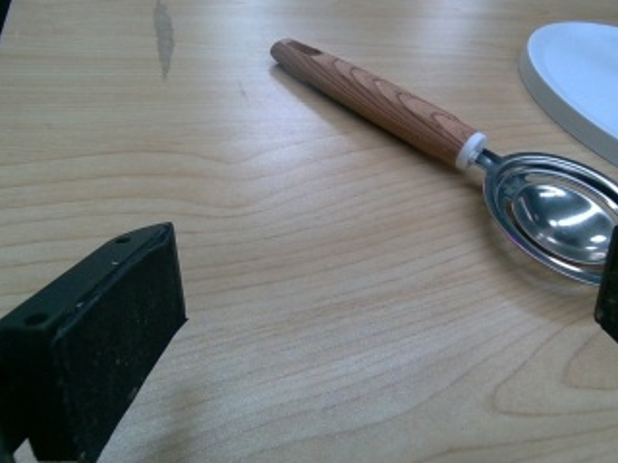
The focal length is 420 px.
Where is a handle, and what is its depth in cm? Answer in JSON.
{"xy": [429, 128], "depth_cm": 18.0}
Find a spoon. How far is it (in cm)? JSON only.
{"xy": [557, 205], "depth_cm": 16.8}
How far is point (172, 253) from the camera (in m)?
0.081
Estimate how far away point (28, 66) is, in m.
0.188
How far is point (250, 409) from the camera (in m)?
0.108
